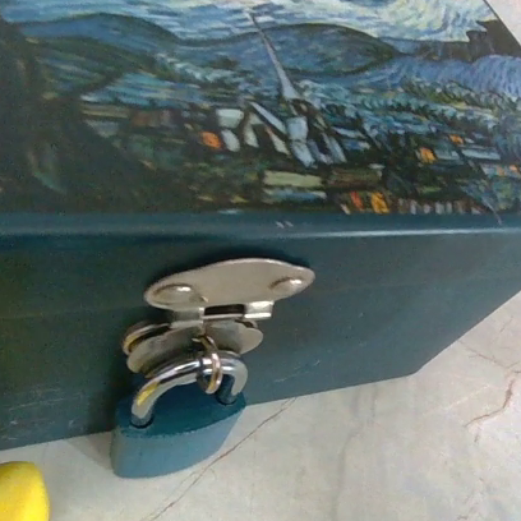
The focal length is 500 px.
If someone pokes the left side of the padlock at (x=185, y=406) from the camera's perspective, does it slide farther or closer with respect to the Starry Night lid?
Closer
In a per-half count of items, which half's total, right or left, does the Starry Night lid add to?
Right
